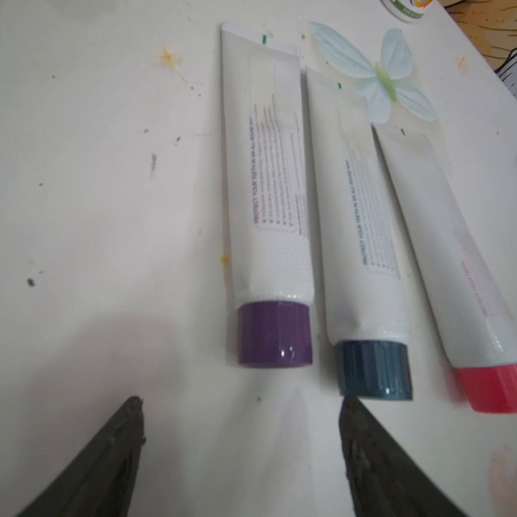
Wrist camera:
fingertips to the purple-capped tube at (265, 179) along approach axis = 6.1 cm
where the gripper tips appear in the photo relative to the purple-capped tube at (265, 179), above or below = below
